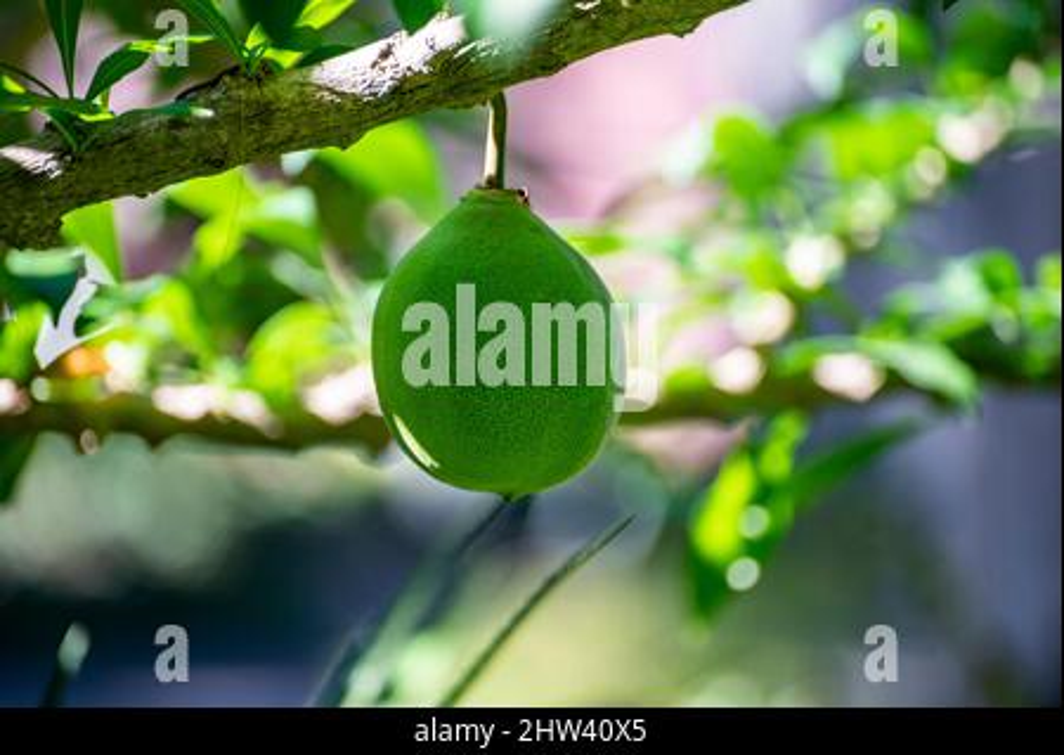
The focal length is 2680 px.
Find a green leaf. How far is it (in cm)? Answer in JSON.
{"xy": [897, 360], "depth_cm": 132.0}
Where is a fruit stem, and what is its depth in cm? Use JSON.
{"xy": [495, 143], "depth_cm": 94.5}
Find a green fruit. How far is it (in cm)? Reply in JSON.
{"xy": [488, 408], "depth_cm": 91.8}
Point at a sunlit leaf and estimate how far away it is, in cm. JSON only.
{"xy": [845, 462], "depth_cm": 147.4}
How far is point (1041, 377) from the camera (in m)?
1.46
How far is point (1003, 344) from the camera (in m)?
1.47
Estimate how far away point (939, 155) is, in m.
1.61
